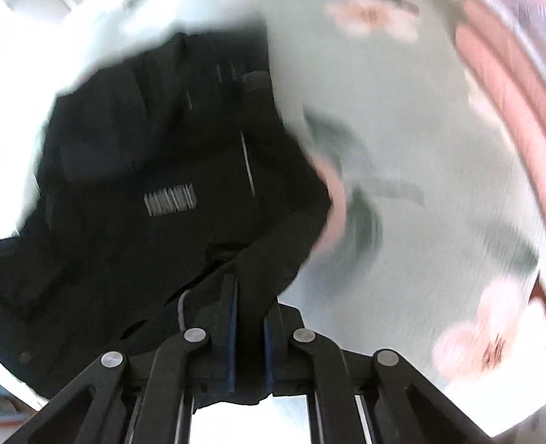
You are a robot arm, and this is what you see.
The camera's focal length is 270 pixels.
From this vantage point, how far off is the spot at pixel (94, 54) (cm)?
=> 51.9 centimetres
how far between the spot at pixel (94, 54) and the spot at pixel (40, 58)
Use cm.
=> 55.5 centimetres
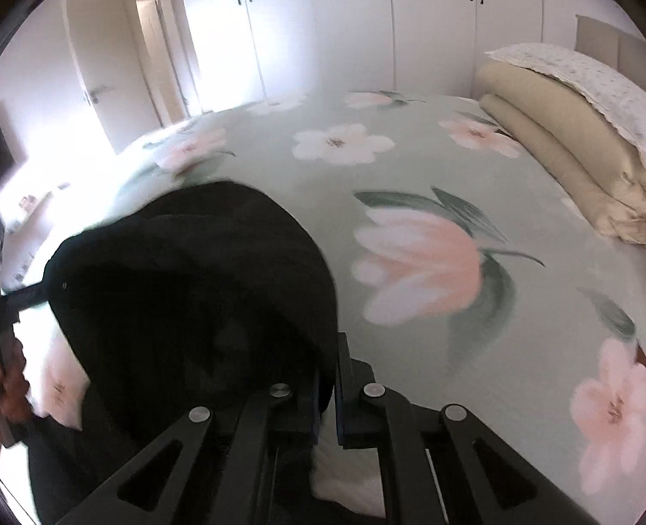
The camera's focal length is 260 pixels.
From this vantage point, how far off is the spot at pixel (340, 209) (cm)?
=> 35.3 centimetres
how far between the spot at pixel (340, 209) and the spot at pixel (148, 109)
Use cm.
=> 242.2 centimetres
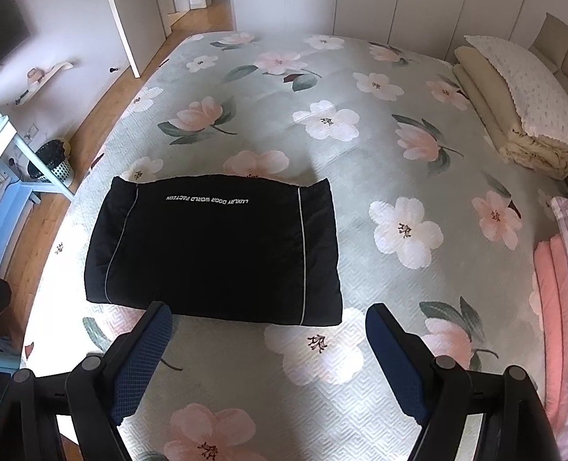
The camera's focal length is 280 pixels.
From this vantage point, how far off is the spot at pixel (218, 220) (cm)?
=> 49.7 centimetres
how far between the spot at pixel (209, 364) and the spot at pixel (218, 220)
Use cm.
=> 26.9 centimetres
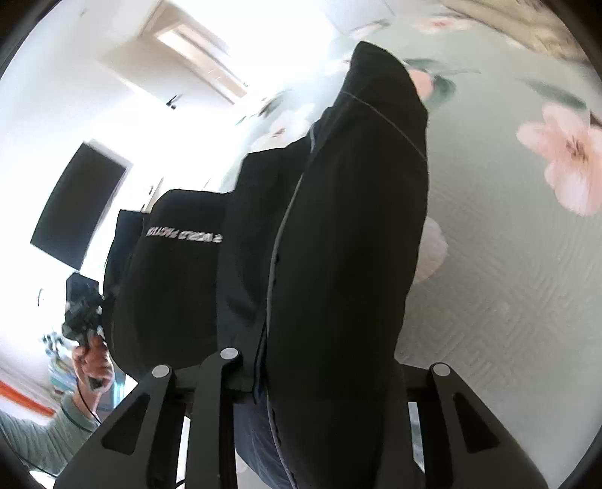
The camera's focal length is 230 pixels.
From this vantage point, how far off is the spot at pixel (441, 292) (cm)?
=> 16.7 centimetres
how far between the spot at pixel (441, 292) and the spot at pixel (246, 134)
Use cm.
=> 65.4 centimetres
